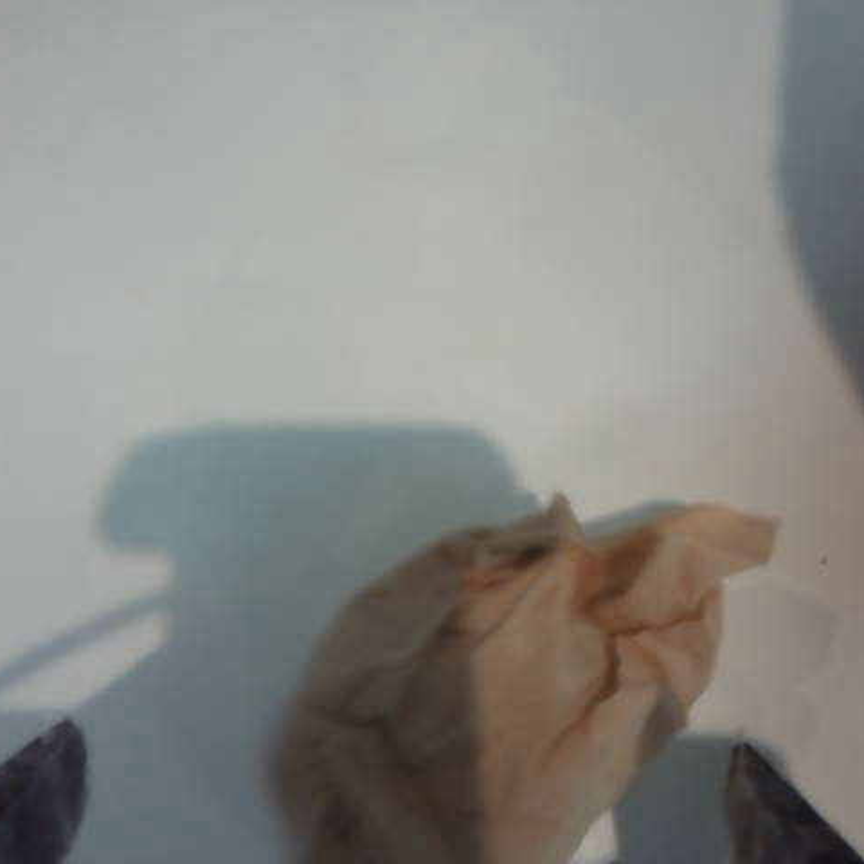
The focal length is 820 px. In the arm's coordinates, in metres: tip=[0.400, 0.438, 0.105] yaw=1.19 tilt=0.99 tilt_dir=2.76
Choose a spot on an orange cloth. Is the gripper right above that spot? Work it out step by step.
Orange cloth: pixel (488, 697)
Where the gripper would land: (419, 761)
Error right in the image ≈ 0.010 m
Error up in the image ≈ 0.008 m
Image right, in the arm's axes = (cos(yaw), sin(yaw)) = (cos(1.19), sin(1.19)) = (0.372, 0.928)
Image up, in the arm's axes = (-sin(yaw), cos(yaw)) = (-0.928, 0.372)
Move = error right × image right + error up × image up = 0.010 × (0.372, 0.928) + 0.008 × (-0.928, 0.372) = (-0.004, 0.012) m
Target = tip + move = (0.400, 0.438) + (-0.004, 0.012) = (0.396, 0.450) m
Distance to move = √((-0.004)² + 0.012²) = 0.013 m
Lined up (within 0.02 m)? 0.013 < 0.02, so yes
